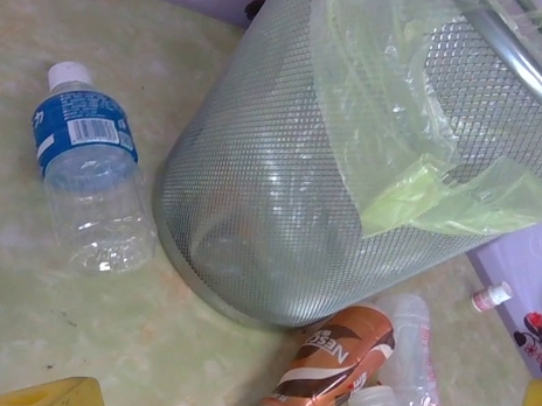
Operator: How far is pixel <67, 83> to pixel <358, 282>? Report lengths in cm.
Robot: 25.5 centimetres
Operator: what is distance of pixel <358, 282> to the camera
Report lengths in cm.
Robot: 30.9 centimetres
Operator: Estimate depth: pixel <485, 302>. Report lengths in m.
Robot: 0.629 metres
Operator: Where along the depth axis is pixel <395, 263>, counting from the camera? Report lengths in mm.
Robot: 285 millimetres
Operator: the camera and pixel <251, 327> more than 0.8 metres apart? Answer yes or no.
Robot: No
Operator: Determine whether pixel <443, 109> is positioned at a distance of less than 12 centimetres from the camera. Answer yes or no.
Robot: No
